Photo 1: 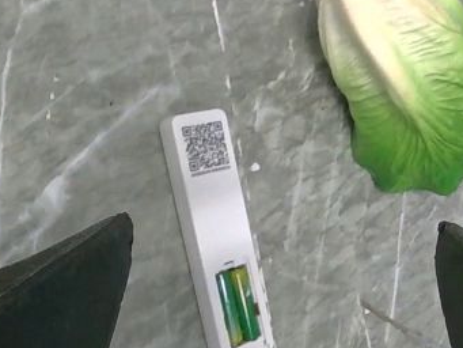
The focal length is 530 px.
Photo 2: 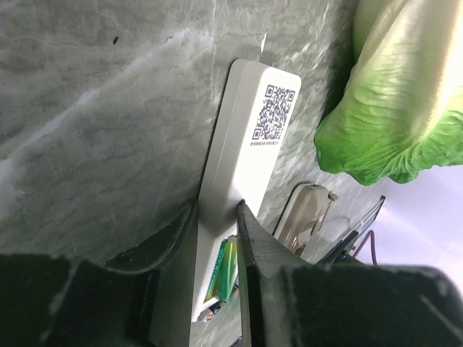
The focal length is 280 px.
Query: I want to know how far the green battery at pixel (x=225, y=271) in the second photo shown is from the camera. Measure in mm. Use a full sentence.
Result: The camera is 170 mm from the green battery at pixel (x=225, y=271) in the second photo shown.
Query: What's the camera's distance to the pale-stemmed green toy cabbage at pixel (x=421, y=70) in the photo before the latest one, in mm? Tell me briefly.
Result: About 314 mm from the camera.
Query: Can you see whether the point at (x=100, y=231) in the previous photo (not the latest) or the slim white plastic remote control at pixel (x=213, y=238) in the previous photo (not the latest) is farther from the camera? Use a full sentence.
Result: The slim white plastic remote control at pixel (x=213, y=238) in the previous photo (not the latest) is the more distant one.
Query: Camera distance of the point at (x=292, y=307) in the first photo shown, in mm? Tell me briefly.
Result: Maybe 355 mm.
